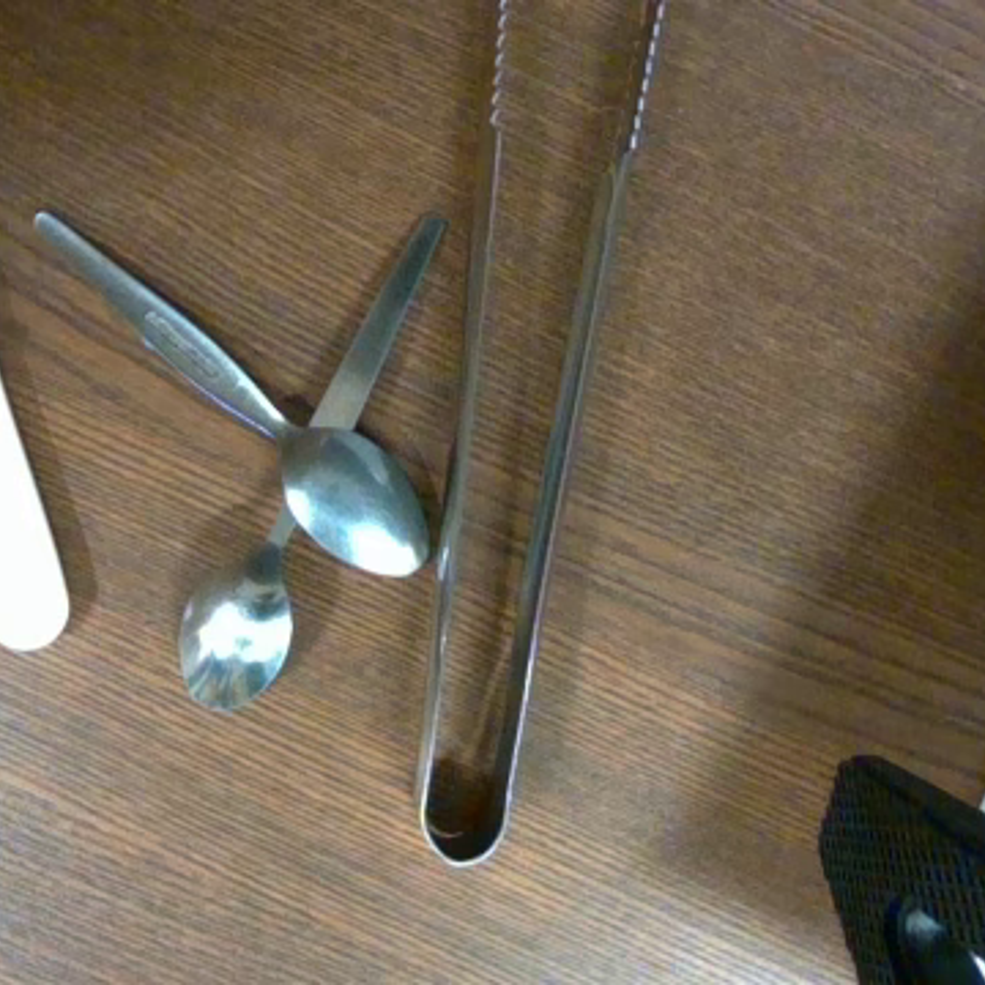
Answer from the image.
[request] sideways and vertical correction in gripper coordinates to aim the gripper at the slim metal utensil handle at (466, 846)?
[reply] right 15mm, down 110mm
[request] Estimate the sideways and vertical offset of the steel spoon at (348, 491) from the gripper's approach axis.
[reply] left 14mm, down 24mm
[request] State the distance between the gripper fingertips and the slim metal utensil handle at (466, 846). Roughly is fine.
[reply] 147mm
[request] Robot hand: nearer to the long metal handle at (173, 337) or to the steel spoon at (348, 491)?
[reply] the steel spoon
